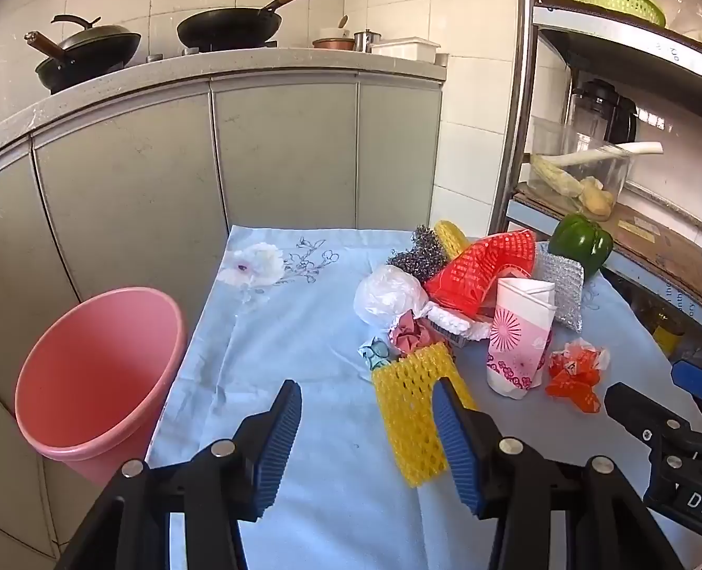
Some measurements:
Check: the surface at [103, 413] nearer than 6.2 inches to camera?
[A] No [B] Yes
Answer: A
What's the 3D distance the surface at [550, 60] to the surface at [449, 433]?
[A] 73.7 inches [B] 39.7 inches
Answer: B
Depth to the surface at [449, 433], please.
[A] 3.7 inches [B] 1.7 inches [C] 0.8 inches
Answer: A
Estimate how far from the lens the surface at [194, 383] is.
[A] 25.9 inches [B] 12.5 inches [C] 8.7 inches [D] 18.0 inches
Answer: C
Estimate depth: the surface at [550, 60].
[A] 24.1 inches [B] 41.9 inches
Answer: A
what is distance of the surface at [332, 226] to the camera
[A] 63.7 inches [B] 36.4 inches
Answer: B
